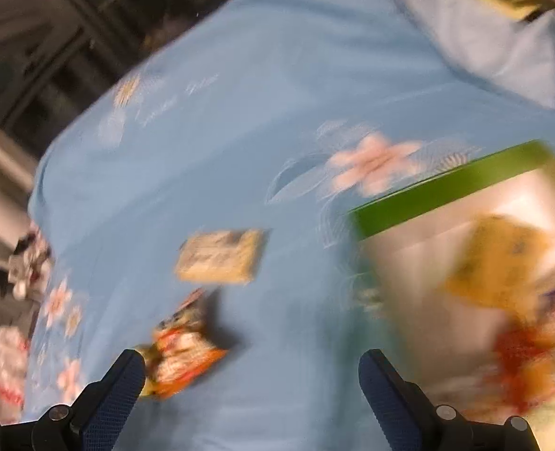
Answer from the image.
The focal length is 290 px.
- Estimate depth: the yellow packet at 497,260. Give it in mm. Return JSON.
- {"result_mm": 163}
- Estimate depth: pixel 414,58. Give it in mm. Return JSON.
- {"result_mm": 384}
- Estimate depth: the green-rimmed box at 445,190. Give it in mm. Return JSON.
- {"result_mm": 189}
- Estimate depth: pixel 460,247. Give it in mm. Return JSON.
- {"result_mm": 212}
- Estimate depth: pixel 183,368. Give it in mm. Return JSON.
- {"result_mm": 214}
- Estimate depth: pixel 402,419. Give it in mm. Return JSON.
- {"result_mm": 65}
